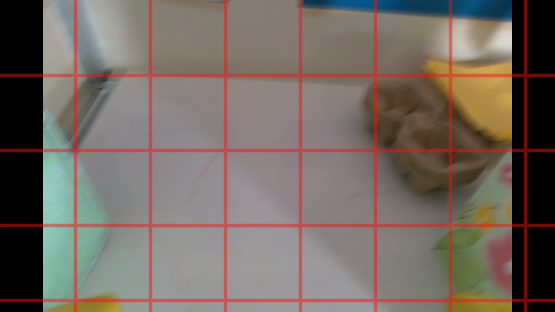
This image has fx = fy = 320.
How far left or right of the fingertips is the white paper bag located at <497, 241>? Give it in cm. Right 20.6 cm
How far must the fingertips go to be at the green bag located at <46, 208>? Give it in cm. 25.7 cm
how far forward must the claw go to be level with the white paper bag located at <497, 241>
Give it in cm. 18.4 cm
